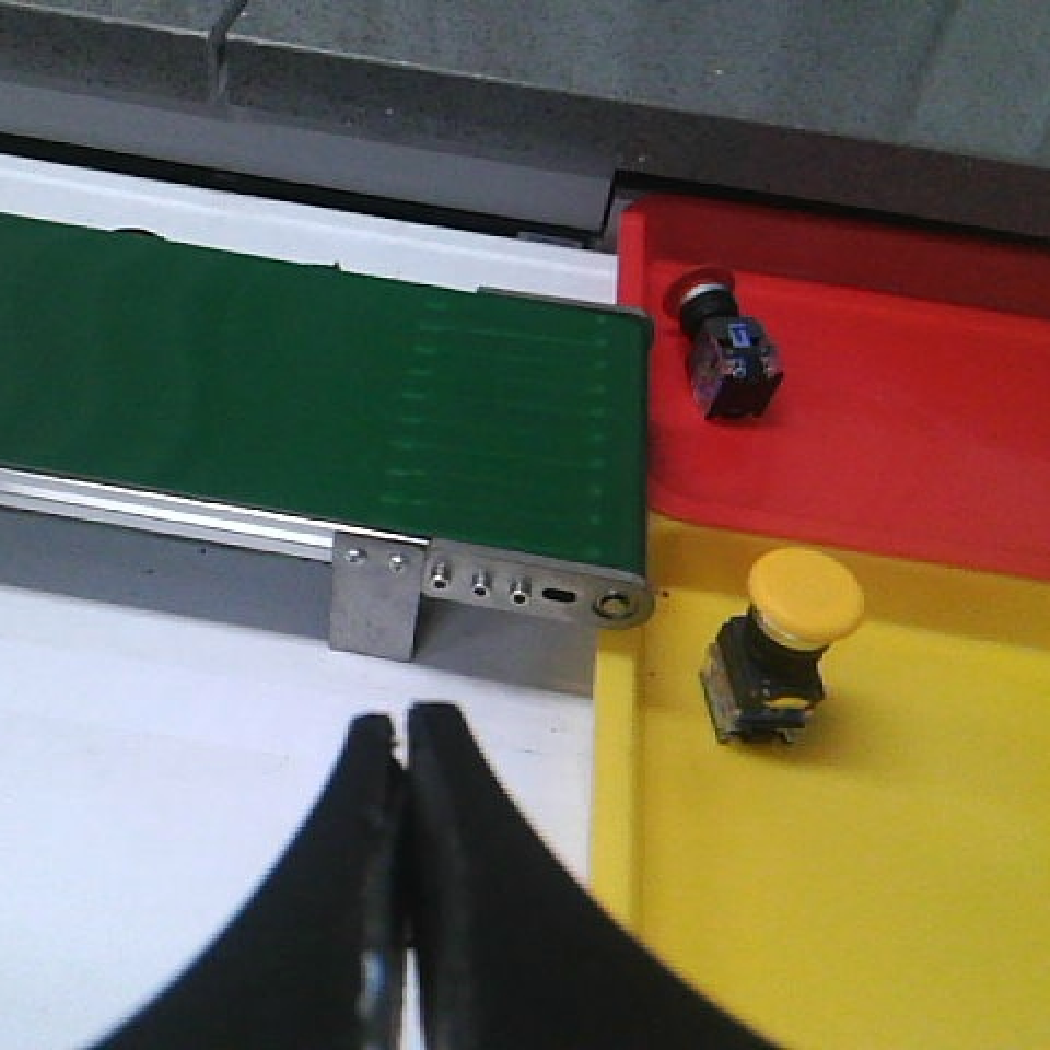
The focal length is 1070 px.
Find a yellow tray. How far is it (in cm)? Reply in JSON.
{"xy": [880, 880], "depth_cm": 37.2}
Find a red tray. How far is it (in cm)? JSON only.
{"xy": [930, 427], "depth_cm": 53.4}
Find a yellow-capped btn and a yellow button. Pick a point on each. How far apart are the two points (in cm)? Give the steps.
Yellow-capped btn: at (760, 677), depth ~ 38.0 cm
Yellow button: at (808, 600), depth ~ 35.6 cm
Difference across the image ~ 3.0 cm
Depth difference = 38.0 - 35.6 = 2.4 cm
Straight-line distance = sqrt(difference across the image**2 + depth difference**2) = sqrt(3.0**2 + 2.4**2) = 3.8 cm
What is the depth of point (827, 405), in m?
0.54
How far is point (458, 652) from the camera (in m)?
0.43
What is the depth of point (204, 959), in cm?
7.1
